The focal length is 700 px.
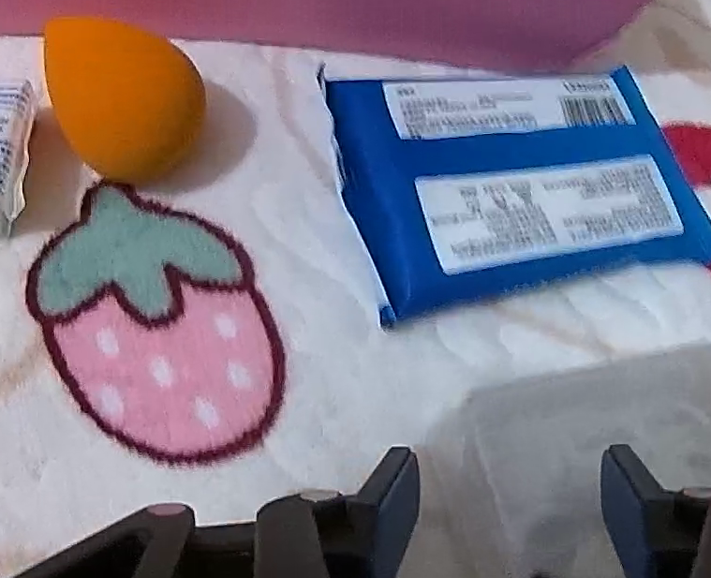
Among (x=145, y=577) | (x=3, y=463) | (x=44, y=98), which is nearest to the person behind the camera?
(x=145, y=577)

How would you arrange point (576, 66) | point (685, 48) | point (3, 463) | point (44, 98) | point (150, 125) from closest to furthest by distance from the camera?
point (3, 463) → point (150, 125) → point (44, 98) → point (576, 66) → point (685, 48)

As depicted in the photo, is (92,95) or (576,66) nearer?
(92,95)

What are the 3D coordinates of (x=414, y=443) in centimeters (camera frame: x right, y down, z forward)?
(1.4, 3.9, 17.4)

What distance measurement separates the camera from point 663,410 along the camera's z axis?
169 mm

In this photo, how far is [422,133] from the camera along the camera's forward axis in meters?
0.206

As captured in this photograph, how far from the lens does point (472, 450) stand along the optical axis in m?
0.174

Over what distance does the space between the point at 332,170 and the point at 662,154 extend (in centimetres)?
11.5

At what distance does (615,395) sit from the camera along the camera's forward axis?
0.169 m

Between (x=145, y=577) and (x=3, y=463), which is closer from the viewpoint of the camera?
(x=145, y=577)

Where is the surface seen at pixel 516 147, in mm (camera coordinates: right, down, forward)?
(49, -44, 210)

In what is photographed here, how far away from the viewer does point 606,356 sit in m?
0.200

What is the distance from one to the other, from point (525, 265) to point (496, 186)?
26mm

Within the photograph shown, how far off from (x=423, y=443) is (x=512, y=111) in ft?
0.363

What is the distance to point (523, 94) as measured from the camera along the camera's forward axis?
220 millimetres

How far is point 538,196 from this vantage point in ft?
0.673

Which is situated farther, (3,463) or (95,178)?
(95,178)

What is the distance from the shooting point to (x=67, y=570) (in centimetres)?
8.1

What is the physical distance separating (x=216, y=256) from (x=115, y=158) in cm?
3.8

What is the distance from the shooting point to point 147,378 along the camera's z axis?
16.5 cm

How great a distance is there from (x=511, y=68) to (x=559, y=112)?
3.5cm

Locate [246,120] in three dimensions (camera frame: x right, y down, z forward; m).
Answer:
(-0.034, -0.051, 0.207)

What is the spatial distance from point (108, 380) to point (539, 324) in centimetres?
12.1
